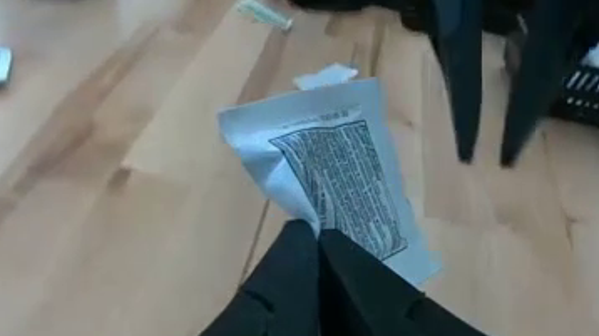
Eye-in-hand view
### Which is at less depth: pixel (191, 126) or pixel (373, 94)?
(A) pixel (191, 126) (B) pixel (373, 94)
B

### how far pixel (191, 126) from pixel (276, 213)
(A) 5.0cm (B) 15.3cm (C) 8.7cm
C

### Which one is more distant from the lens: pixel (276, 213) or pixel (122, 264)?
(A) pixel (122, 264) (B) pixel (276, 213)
B

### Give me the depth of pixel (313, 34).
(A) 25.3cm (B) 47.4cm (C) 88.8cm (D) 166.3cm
B

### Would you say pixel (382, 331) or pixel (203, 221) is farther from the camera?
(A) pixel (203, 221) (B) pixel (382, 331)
A

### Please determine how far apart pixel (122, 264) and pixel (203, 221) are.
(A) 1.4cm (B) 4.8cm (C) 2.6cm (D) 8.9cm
B

